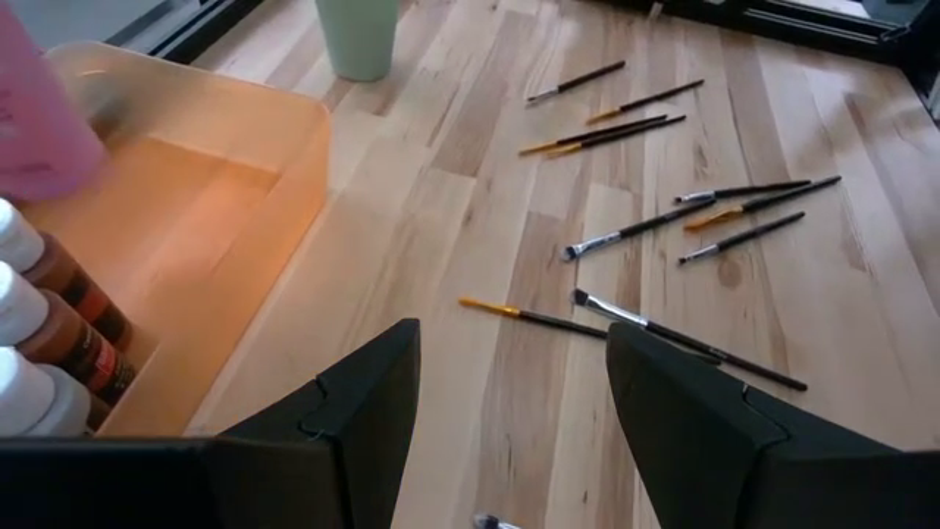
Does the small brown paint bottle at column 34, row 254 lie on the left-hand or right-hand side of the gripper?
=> Left
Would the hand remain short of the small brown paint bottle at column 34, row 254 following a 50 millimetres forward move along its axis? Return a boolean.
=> True
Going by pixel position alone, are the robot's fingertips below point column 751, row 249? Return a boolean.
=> True
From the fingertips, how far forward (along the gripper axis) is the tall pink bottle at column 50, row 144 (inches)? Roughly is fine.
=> 6 inches
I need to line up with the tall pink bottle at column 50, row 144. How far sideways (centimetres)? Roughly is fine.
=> 23 centimetres to the left
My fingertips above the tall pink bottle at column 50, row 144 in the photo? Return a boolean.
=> False
